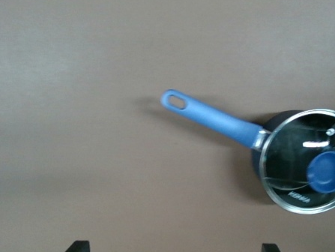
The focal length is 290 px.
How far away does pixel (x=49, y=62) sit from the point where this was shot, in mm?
517 millimeters.

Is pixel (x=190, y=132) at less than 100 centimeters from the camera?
yes

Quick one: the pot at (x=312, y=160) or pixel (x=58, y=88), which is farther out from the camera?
Probably pixel (x=58, y=88).

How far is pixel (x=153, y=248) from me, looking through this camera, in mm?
Looks like 553 millimeters.

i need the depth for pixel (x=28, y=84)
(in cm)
Its depth is about 52.3 centimeters.

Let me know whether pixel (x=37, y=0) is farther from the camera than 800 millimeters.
no

